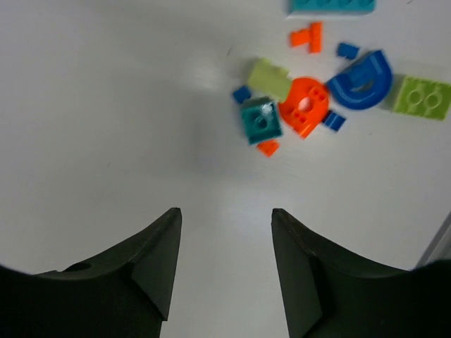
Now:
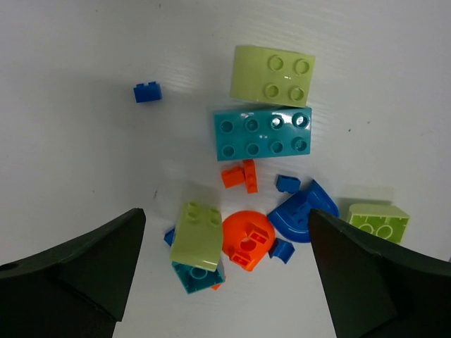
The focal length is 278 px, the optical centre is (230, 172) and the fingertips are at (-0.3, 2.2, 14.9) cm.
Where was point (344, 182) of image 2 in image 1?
[400, 55]
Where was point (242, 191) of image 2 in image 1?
[306, 52]
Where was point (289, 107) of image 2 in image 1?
out of view
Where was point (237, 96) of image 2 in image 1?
out of view
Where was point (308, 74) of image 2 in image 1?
out of view
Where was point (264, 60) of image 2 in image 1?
out of view
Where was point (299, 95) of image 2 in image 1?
out of view
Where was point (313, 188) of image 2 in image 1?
[370, 55]
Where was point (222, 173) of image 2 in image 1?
[289, 35]
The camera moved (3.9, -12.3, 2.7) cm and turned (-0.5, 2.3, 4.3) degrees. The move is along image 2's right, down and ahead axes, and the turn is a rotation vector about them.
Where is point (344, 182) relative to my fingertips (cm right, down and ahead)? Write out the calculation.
Match in image 1: (400, 55)
Lens distortion: small
Corrected for the turn = (400, 55) rotated by (0.5, -2.3, -4.3) degrees = (377, 43)
Shift in y = 43 - 182 = -139 px
Pixels from centre = 43 - 172 = -129 px
Depth = (focal length * move down - pixels from centre * move ahead) / shift = (278 * (-12.3) - (-129) * 2.7) / (-139) = (-3419.4 - (-348.3)) / (-139) = -3071.1 / (-139) = 22.1 cm
Right of the camera = (x - centre x) * depth / focal length = (344 - 230) * 22.1 / 278 = 9.1 cm
Down from the camera = (y - centre y) * depth / focal length = (182 - 172) * 22.1 / 278 = 0.8 cm
From the fingertips = (right, down, depth) - fingertips = (9.1, 0.8, 22.1) - (-0.3, 2.2, 14.9) = (9.4, -1.4, 7.2) cm
Between the fingers? no
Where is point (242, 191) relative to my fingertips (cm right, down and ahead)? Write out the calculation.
Match in image 1: (306, 52)
Lens distortion: small
Corrected for the turn = (306, 52) rotated by (0.5, -2.3, -4.3) degrees = (285, 45)
Shift in y = 45 - 191 = -146 px
Pixels from centre = 45 - 172 = -127 px
Depth = (focal length * move down - pixels from centre * move ahead) / shift = (278 * (-12.3) - (-127) * 2.7) / (-146) = (-3419.4 - (-342.9)) / (-146) = -3076.5 / (-146) = 21.1 cm
Right of the camera = (x - centre x) * depth / focal length = (242 - 230) * 21.1 / 278 = 0.9 cm
Down from the camera = (y - centre y) * depth / focal length = (191 - 172) * 21.1 / 278 = 1.4 cm
From the fingertips = (right, down, depth) - fingertips = (0.9, 1.4, 21.1) - (-0.3, 2.2, 14.9) = (1.2, -0.8, 6.2) cm
Between the fingers? no
